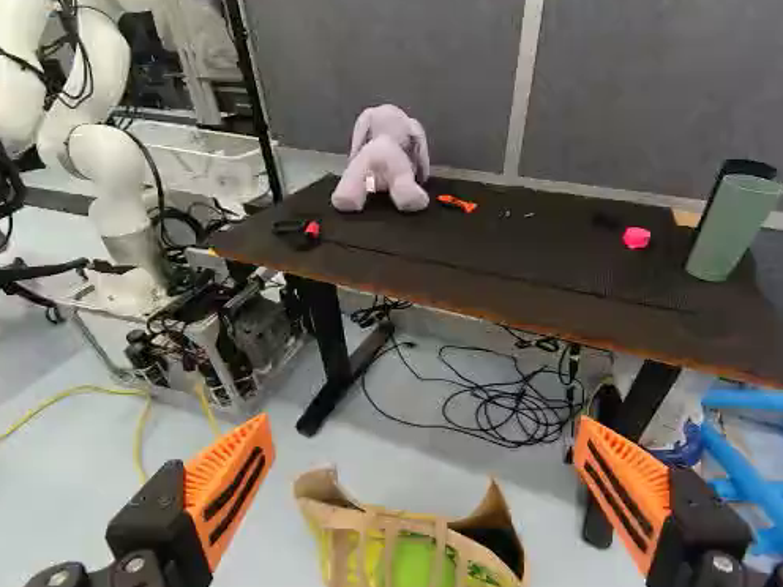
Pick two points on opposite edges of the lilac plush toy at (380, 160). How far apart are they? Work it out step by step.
Physical size ≈ 19.7 cm
Edge pixels: (380, 106), (380, 190)
Apparent size = 190 − 106 = 84 px
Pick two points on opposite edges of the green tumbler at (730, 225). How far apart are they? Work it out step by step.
Physical size ≈ 8.3 cm
Edge pixels: (709, 213), (753, 239)
Apparent size = √((753 − 709)² + (239 − 213)²) = 51 px
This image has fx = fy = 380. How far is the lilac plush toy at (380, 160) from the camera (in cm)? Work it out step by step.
Distance = focal length × physical size / apparent size = 380 × 19.7 / 84 = 89.1 cm
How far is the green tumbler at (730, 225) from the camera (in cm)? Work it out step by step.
Distance = focal length × physical size / apparent size = 380 × 8.3 / 51 = 61.8 cm
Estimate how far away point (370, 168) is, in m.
0.90
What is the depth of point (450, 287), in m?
0.69
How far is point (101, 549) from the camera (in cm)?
95.4
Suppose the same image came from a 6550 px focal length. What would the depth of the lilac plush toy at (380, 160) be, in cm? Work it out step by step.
Distance = focal length × physical size / apparent size = 6550 × 19.7 / 84 = 1536.1 cm
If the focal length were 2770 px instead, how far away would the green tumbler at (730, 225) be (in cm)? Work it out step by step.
Distance = focal length × physical size / apparent size = 2770 × 8.3 / 51 = 450.8 cm
